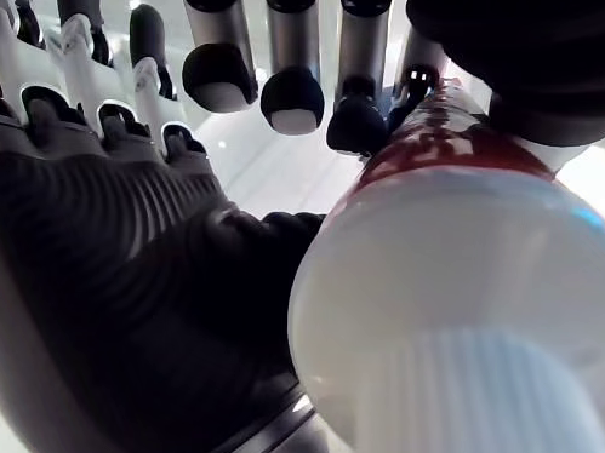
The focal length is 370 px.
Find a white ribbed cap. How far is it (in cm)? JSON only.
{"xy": [460, 400], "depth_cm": 4.0}
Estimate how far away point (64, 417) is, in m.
0.079
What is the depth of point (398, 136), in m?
0.088
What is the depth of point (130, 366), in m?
0.088
